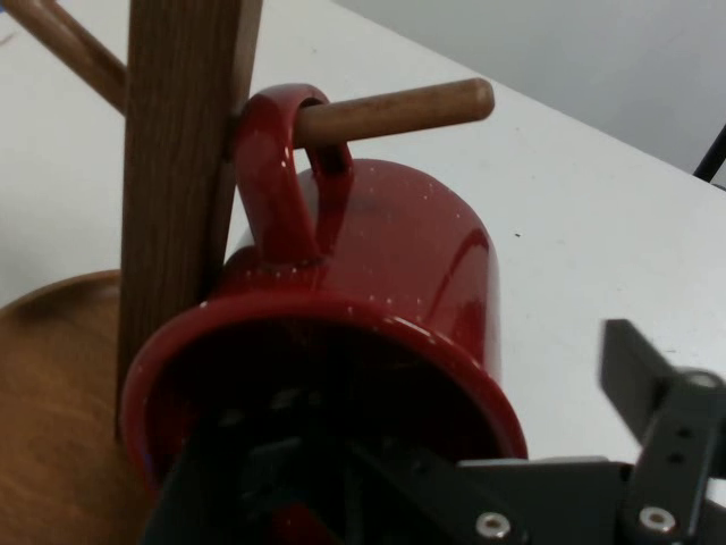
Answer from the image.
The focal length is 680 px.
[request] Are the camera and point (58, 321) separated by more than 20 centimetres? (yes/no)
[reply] yes
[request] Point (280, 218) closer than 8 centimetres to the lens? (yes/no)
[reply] no
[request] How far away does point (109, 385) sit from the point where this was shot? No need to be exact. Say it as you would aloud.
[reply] twenty-five centimetres
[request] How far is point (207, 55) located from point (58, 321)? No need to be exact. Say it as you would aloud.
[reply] sixteen centimetres
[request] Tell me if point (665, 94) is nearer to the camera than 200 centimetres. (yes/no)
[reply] yes
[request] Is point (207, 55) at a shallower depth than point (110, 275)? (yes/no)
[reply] yes
